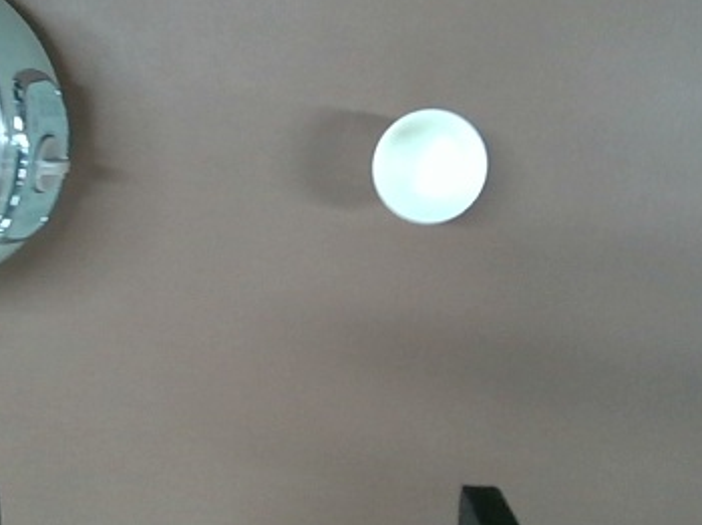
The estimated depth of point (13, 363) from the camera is 63.3 cm.
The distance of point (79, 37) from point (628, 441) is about 55.2 cm.
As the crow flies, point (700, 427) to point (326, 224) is 35.2 cm.
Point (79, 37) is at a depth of 58.5 cm.
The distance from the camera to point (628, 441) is 67.2 cm.
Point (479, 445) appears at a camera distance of 66.6 cm.
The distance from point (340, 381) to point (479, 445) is 12.8 cm.
